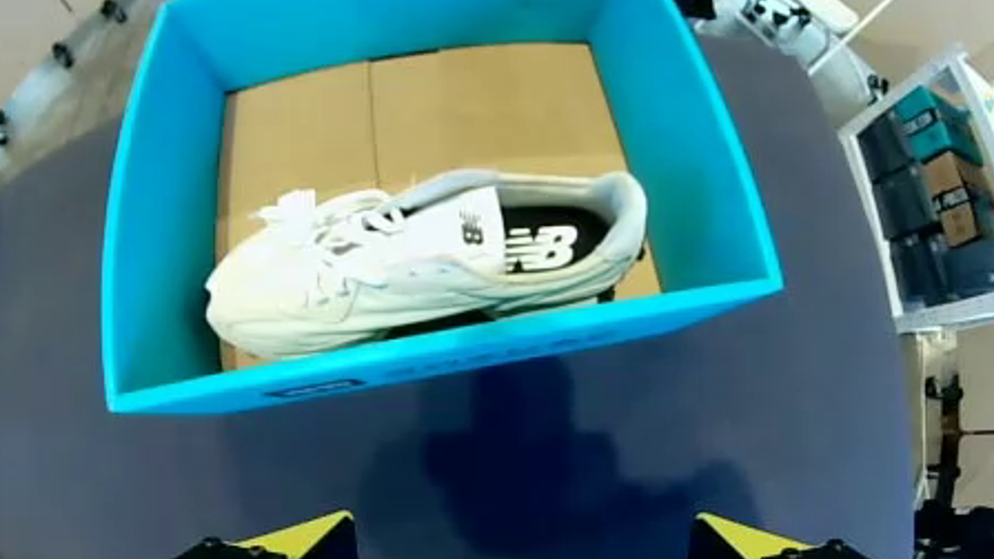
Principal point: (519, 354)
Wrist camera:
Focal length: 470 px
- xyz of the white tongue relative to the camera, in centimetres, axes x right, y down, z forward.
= [-3.4, -6.7, 24.4]
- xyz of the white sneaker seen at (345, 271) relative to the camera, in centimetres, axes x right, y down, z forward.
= [-9.8, -4.4, 23.8]
